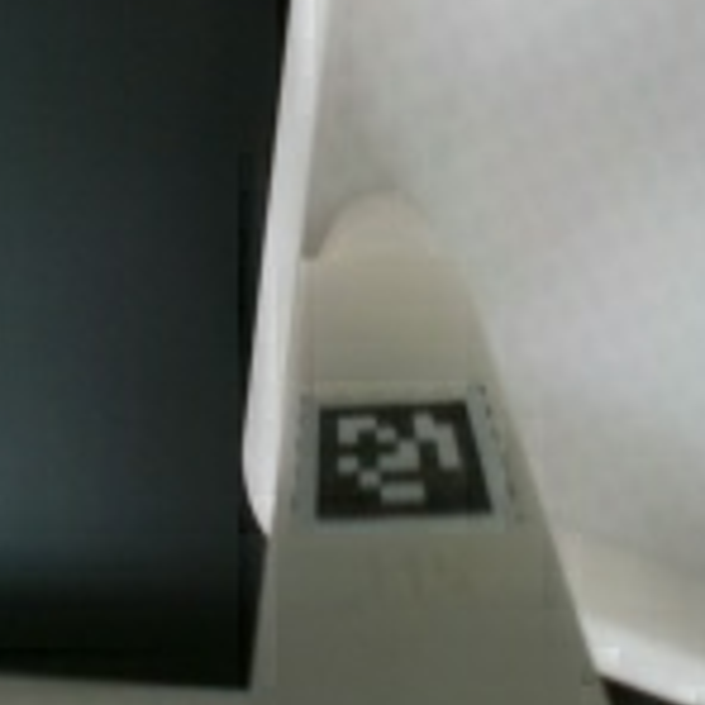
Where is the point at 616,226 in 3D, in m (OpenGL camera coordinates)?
(0.060, 0.016, -0.170)

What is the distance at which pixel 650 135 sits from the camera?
166 millimetres

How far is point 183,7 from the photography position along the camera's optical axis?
166mm

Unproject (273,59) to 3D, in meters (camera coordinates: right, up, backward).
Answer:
(-0.017, 0.037, -0.167)

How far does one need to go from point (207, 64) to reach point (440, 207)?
2.17 inches

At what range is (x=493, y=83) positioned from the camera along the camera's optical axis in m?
0.165

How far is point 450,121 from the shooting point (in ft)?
0.549

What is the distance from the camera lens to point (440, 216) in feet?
0.561

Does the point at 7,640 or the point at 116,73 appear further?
the point at 7,640

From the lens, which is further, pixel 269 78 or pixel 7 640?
pixel 7 640

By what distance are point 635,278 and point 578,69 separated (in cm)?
3.1

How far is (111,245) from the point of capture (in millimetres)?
177

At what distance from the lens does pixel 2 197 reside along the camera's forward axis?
17.6 centimetres

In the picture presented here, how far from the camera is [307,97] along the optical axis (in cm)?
16.3

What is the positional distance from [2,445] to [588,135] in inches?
5.74

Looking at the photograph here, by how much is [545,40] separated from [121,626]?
132mm

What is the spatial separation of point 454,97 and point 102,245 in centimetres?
8.4

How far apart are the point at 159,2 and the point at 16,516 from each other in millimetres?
83

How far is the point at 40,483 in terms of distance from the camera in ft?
0.620

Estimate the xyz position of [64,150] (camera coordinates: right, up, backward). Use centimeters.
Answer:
(-6.6, 2.6, -17.3)
